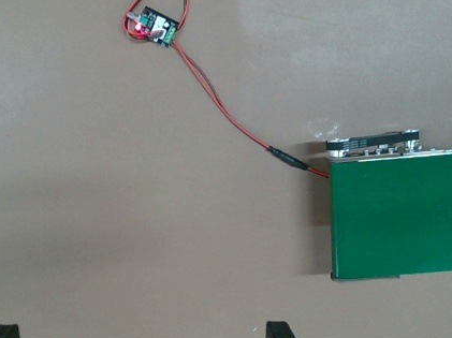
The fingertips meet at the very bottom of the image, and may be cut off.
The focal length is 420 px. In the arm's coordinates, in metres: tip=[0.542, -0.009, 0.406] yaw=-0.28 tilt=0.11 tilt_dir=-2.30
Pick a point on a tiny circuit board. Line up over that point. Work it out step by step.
Tiny circuit board: at (160, 28)
Going straight down, the gripper lands at: (179, 163)
Error right in the picture ≈ -0.022 m
Error up in the picture ≈ 0.178 m
Picture right, in the arm's axes = (cos(yaw), sin(yaw)) = (cos(-0.28), sin(-0.28)) = (0.961, -0.276)
Picture up, in the arm's axes = (-sin(yaw), cos(yaw)) = (0.276, 0.961)
Move = error right · picture right + error up · picture up = -0.022 · (0.961, -0.276) + 0.178 · (0.276, 0.961) = (0.028, 0.177) m
Target = tip + move = (0.542, -0.009) + (0.028, 0.177) = (0.570, 0.168) m
Length of the move = √(0.028² + 0.177²) = 0.179 m
Lined up already (within 0.02 m)? 0.179 ≥ 0.02, so no
